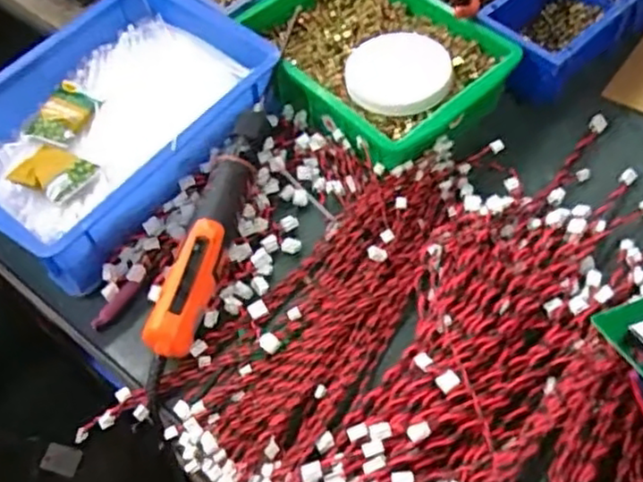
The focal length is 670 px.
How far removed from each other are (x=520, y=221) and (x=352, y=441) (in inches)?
9.86

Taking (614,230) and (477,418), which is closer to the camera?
(477,418)

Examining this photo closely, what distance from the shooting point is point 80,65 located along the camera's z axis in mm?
686

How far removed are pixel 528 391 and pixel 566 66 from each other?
12.41 inches

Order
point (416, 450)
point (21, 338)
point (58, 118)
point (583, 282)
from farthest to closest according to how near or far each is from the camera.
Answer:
point (21, 338), point (58, 118), point (583, 282), point (416, 450)

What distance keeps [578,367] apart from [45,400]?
1.071 metres

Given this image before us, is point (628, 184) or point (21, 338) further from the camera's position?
point (21, 338)

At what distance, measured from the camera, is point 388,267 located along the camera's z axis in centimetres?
58.4

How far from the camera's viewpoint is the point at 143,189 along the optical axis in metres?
0.580

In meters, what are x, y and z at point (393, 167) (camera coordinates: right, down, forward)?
(0.066, -0.068, 0.619)

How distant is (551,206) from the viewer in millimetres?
615

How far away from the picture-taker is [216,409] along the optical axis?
526 mm

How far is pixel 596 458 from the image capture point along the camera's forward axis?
0.479 meters

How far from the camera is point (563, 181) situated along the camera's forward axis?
25.05 inches

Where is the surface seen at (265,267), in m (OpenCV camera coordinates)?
(-0.049, 0.023, 0.581)

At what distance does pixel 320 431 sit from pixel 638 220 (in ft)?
1.121

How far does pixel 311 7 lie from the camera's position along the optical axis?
72.4cm

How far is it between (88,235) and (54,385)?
2.786 feet

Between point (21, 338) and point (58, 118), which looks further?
point (21, 338)

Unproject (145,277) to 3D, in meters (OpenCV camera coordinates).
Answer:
(-0.157, 0.033, 0.591)

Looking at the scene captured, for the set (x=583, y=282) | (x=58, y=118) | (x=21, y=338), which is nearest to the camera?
(x=583, y=282)

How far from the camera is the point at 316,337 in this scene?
0.554m

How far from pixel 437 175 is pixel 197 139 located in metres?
0.226
